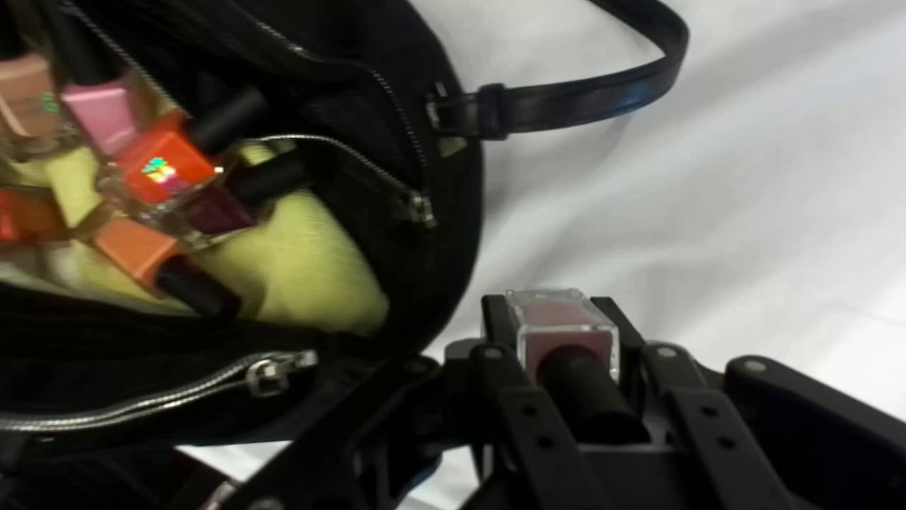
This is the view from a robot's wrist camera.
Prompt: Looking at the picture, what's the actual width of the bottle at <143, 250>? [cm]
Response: 2.2 cm.

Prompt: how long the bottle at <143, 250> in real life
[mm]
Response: 69 mm.

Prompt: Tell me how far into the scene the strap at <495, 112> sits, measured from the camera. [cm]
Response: 17.0 cm.

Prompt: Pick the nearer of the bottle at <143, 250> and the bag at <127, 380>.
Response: The bag.

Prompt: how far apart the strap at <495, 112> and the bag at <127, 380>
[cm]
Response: 15.9 cm.

